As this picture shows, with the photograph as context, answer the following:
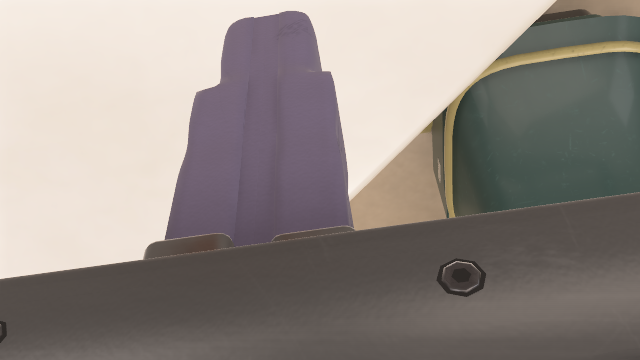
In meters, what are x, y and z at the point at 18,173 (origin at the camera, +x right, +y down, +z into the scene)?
(-0.199, -0.004, 0.400)

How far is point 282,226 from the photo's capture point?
88 millimetres

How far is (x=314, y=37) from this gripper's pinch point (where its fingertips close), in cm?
1.6

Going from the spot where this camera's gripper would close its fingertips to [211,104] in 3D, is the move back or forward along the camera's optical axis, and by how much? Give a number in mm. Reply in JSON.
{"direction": "back", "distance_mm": 34}

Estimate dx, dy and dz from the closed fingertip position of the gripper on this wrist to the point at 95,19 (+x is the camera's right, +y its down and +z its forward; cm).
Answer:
(-11.2, -5.6, 18.2)

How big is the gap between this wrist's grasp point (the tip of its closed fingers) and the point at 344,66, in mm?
212

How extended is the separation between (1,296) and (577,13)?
1175 millimetres

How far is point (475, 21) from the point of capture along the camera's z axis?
0.340m

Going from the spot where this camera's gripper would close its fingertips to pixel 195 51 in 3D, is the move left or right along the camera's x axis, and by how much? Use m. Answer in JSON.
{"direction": "left", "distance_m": 0.060}

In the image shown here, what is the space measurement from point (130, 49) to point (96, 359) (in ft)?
1.017

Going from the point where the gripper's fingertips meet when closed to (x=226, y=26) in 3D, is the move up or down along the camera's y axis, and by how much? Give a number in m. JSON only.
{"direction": "up", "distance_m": 0.054}

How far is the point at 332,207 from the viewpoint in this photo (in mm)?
89

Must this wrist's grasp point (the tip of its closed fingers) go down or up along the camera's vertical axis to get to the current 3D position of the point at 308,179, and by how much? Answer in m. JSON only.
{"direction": "down", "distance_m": 0.032}

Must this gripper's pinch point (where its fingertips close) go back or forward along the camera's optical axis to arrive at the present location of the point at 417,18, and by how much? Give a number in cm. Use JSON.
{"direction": "forward", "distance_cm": 18.9}

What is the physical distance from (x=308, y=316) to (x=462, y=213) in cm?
103.0

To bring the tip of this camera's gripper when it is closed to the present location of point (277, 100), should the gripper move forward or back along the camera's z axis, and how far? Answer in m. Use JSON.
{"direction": "back", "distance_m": 0.036}

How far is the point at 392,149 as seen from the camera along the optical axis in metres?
0.399

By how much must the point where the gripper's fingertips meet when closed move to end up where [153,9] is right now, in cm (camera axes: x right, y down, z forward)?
(-7.9, -6.1, 18.0)

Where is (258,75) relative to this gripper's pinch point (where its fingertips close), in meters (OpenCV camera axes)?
(-0.001, 0.011, -0.027)

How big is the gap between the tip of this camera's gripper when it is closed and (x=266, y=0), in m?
0.191
